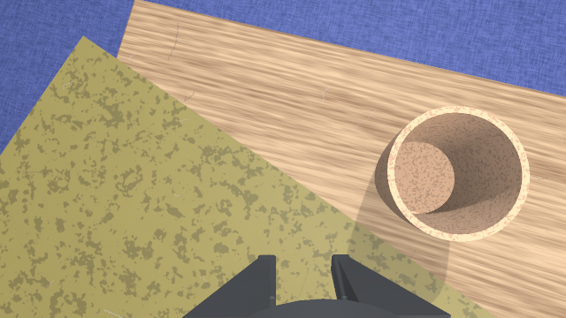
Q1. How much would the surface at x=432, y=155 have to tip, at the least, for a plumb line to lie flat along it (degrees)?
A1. 90

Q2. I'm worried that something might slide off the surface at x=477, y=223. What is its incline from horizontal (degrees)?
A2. 88

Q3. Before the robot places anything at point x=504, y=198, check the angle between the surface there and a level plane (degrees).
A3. 88

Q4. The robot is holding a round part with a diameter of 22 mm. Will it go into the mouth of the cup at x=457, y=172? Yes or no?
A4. Yes.

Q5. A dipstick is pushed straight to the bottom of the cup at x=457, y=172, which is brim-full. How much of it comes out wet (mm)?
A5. 51

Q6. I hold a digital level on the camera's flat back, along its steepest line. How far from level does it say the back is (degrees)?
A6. 8

